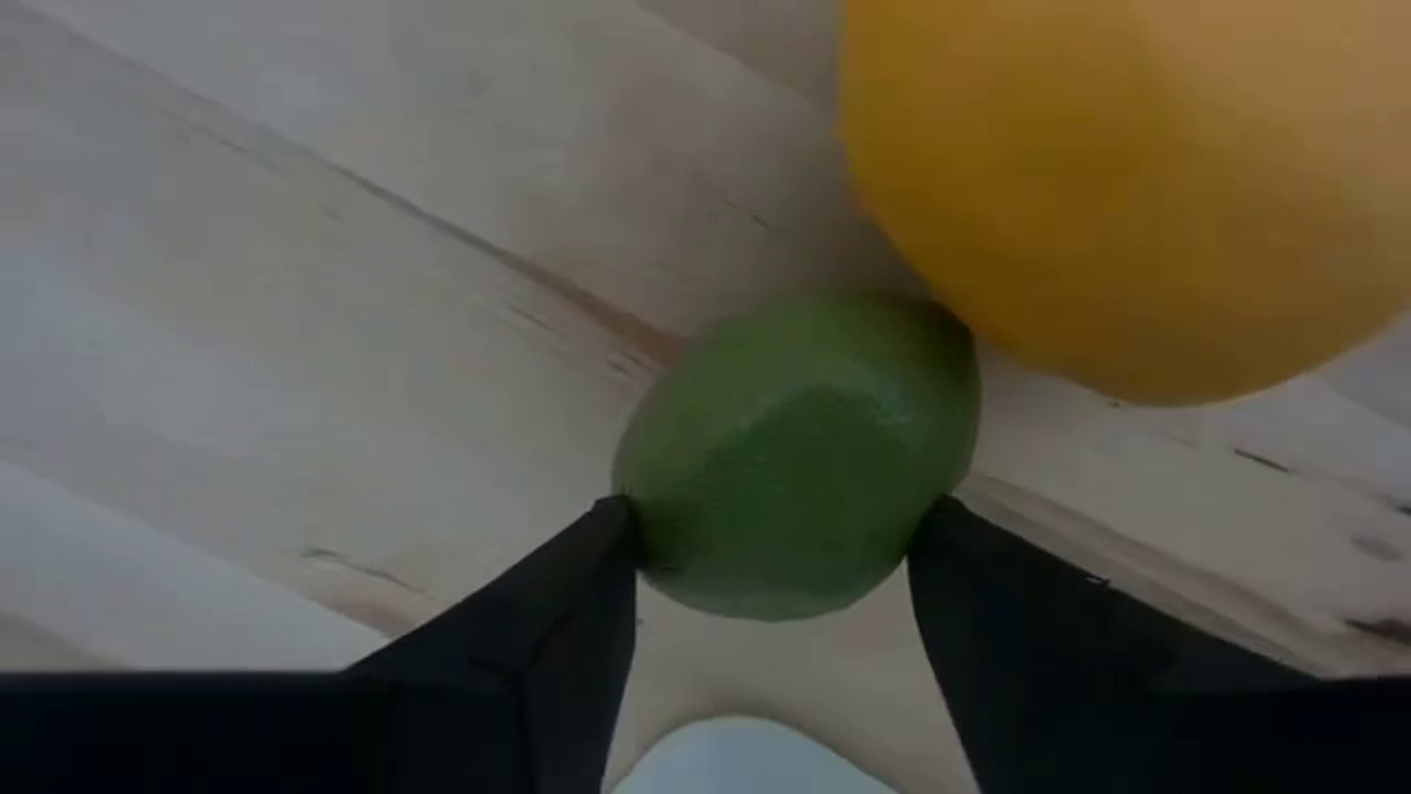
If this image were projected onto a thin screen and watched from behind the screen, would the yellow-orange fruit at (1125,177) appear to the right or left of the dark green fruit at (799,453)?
Left.
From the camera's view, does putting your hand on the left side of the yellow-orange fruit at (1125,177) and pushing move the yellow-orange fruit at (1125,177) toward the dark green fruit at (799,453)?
No.
